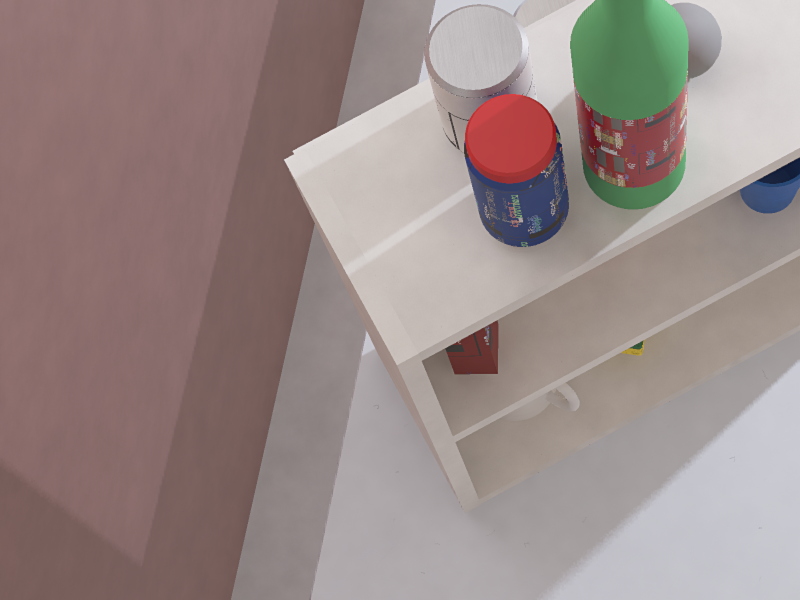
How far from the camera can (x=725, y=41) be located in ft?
4.390

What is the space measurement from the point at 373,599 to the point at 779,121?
0.649 m

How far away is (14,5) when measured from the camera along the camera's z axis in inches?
58.05

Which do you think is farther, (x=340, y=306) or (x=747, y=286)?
(x=340, y=306)

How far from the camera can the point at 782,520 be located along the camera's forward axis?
1668 mm

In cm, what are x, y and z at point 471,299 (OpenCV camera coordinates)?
(5.2, 0.0, 129.5)

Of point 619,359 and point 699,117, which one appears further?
point 619,359

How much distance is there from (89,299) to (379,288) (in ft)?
1.672

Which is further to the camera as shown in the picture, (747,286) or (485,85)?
(747,286)

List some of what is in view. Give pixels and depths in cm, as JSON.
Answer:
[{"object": "jar", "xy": [517, 170], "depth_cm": 118.5}]

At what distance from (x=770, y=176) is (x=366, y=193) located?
396 millimetres

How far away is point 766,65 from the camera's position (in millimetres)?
1326

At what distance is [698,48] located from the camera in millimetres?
1286

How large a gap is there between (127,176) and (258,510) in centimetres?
75.5

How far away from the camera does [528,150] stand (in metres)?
1.189

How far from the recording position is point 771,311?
5.650 feet

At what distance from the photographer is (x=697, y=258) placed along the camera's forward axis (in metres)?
1.517

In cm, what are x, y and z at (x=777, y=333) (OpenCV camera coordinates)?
(36.6, 3.2, 171.4)
